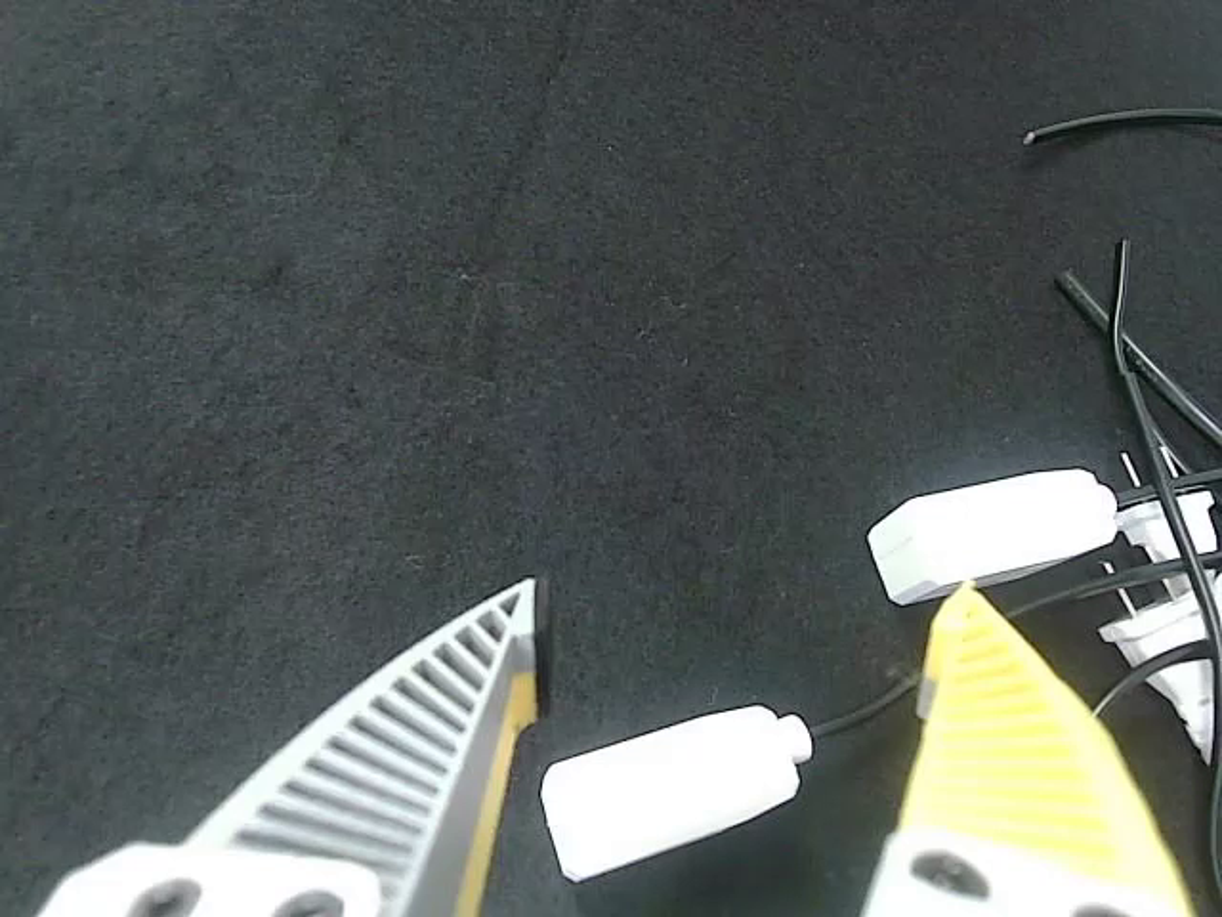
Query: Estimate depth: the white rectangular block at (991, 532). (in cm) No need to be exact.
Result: 19
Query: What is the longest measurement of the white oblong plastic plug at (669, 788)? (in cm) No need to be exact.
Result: 6
